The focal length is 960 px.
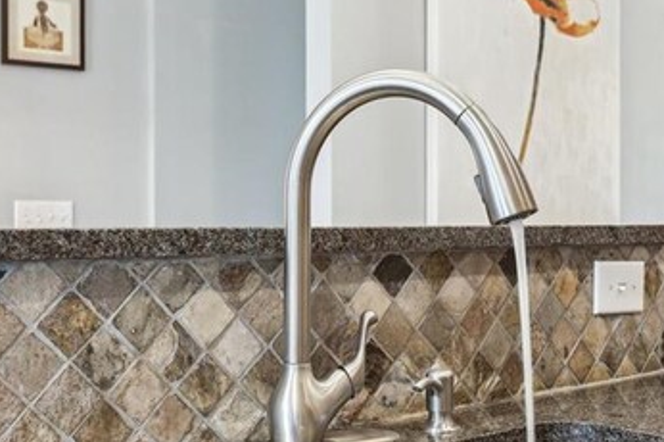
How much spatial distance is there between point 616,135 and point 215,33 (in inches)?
56.0

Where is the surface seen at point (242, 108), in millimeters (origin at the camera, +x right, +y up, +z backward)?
(-316, 397, -3446)

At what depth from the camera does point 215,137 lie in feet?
11.1

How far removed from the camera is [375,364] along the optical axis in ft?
3.42

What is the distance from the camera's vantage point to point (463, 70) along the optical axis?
273cm

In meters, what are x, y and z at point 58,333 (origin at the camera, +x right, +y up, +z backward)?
(-0.24, -0.10, -0.83)

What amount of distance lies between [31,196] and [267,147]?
0.89 metres

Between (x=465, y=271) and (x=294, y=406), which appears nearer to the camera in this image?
(x=294, y=406)

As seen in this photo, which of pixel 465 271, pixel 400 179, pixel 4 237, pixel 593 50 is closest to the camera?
pixel 4 237

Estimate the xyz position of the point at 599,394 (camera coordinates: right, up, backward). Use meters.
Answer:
(0.34, -0.22, -1.20)

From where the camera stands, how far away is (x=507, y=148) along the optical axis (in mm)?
762

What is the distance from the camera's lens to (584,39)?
10.2ft

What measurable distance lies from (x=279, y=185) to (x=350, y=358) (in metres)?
2.64

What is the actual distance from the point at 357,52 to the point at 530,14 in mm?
686

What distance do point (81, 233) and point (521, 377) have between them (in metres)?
0.60

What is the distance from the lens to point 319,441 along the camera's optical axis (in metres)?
0.92

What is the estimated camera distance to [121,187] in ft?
10.4

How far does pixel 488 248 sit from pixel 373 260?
0.18m

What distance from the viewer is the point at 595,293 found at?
4.19ft

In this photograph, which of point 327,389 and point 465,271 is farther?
point 465,271

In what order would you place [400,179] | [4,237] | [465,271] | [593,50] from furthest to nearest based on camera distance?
1. [593,50]
2. [400,179]
3. [465,271]
4. [4,237]

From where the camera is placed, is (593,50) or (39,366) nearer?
(39,366)

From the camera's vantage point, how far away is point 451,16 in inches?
107
